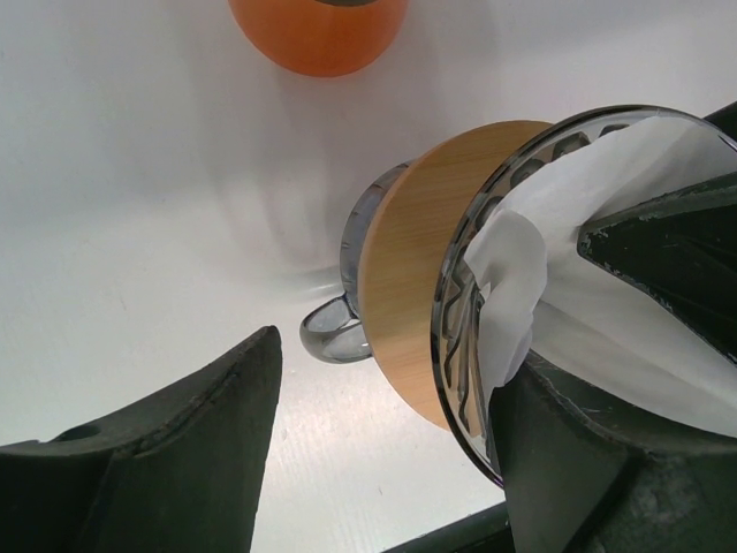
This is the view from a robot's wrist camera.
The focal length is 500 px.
true distance pixel x=107, y=111 to pixel x=559, y=413: 10in.
viewer distance to pixel x=559, y=413: 3in.
closer one (pixel x=50, y=100, pixel x=617, y=80): Pixel x=50, y=100.
pixel x=107, y=111 depth: 9in.
